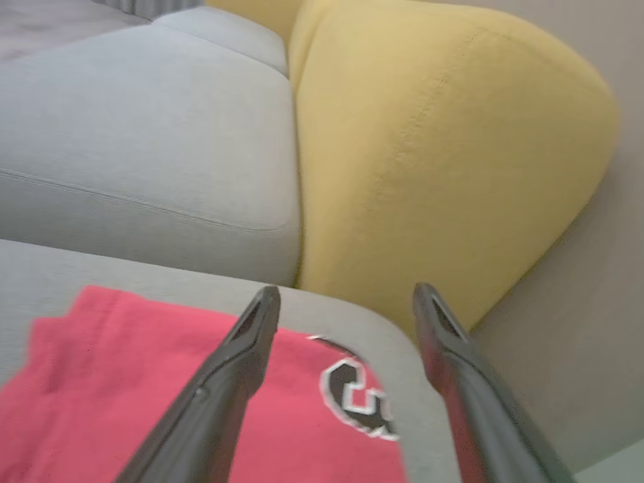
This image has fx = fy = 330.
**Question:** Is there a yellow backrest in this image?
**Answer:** yes

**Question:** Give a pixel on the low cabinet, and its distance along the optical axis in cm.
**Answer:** not in view

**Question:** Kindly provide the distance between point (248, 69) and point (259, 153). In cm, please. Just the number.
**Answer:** 66.3

